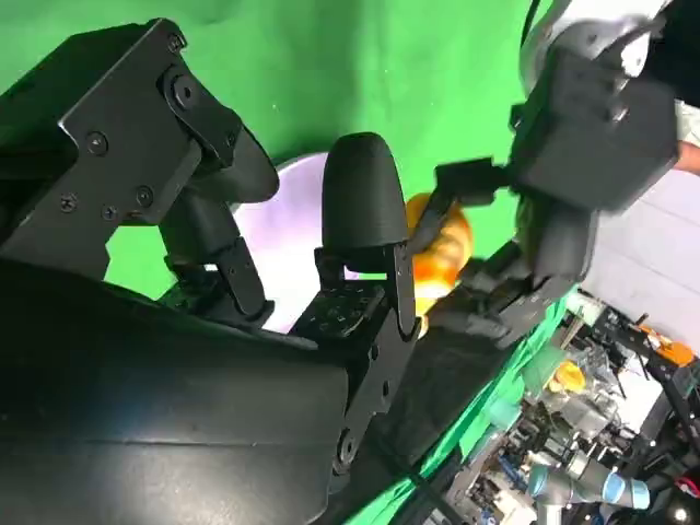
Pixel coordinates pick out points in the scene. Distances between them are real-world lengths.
As the crow flies, pixel (651, 108) to pixel (203, 70) is 0.206 m.
The held bread @ (438, 257) is at a depth of 0.256 m.
Looking through the camera, pixel (447, 251) is about 0.259 m away.
Looking through the camera, pixel (651, 108) is about 0.178 m away.
Of pixel (602, 88) and pixel (436, 244), the shallower in depth is pixel (602, 88).
From where the picture was taken, pixel (574, 155) is about 0.184 m away.
